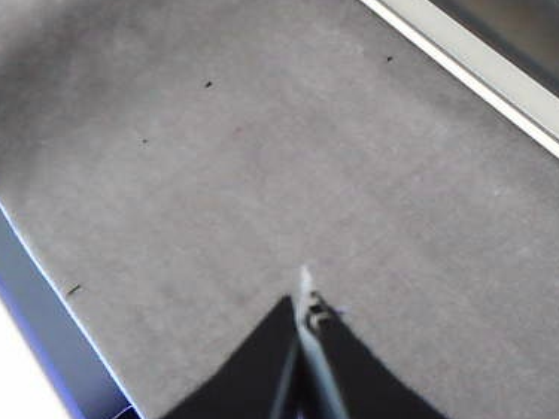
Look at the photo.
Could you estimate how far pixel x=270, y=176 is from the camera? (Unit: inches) 17 in.
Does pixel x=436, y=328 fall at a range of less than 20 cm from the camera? No.
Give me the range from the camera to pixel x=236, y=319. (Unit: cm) 39 cm.
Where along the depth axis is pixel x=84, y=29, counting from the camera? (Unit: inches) 19 in.
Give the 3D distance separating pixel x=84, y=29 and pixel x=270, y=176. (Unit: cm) 19 cm.
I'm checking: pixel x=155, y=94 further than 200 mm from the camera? Yes.
